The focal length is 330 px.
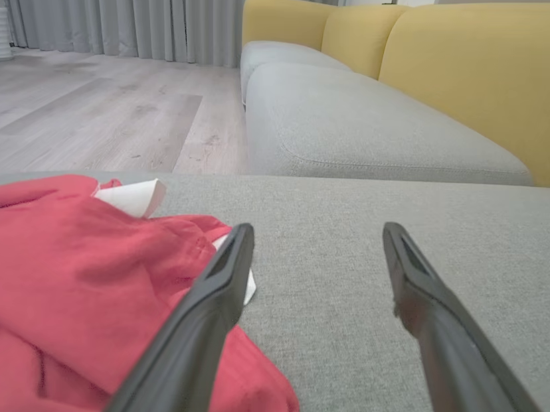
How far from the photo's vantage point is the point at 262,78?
1.166 m

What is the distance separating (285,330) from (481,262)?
170mm

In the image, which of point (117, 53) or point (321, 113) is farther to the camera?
point (117, 53)

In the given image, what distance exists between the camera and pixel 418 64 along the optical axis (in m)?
1.171

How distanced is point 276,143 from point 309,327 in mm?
483

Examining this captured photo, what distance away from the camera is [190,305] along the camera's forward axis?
0.239ft

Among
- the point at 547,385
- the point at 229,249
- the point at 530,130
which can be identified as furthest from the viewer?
the point at 530,130

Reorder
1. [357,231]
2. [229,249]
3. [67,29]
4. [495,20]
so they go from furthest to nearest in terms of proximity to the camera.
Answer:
[67,29] → [495,20] → [357,231] → [229,249]

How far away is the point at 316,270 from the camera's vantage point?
8.90 inches

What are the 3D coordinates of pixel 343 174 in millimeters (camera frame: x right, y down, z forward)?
(119, -55, 557)

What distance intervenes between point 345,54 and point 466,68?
3.750 ft

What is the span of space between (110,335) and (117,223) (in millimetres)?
60

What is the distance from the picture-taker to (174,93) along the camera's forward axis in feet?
7.141

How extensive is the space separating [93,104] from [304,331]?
2.010 meters

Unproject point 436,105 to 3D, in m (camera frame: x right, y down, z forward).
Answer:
(0.544, -0.340, 1.035)

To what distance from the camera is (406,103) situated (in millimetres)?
912

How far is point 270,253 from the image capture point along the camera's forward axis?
24.1 cm

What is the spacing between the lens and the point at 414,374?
160 mm

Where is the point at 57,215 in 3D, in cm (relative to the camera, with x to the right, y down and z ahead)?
(-9.8, 0.4, 15.8)

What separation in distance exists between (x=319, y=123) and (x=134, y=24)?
127.32 inches

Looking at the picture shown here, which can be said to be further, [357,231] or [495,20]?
[495,20]

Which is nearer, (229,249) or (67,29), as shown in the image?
(229,249)

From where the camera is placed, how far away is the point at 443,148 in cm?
60.6
